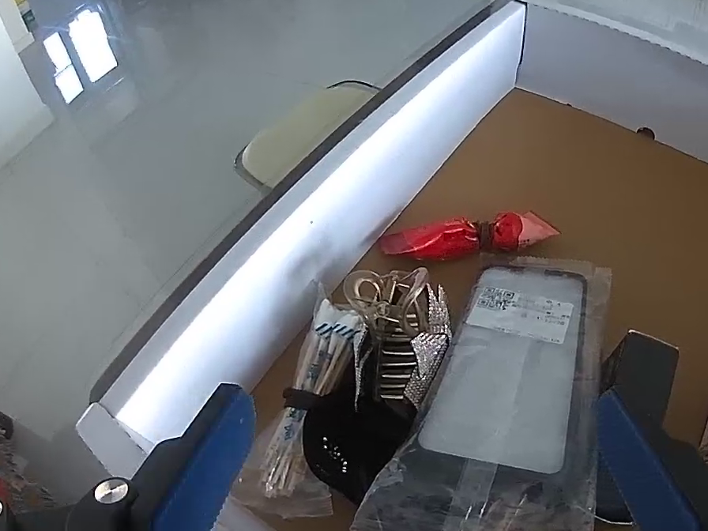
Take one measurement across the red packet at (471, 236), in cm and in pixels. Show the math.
True size: about 12.7 cm
Opposite edges: (380, 248), (551, 226)
Size in pixels = sqrt((551 - 380)^2 + (248 - 226)^2) = 172 px
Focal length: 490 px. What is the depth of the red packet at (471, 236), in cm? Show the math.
Distance from the camera = focal length * true size / size in pixels = 490 * 12.7 / 172 = 36.2 cm
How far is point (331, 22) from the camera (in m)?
1.818
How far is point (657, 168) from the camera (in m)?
0.408
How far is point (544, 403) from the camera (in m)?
0.231
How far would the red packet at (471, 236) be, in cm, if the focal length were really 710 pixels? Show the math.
Distance from the camera = focal length * true size / size in pixels = 710 * 12.7 / 172 = 52.4 cm
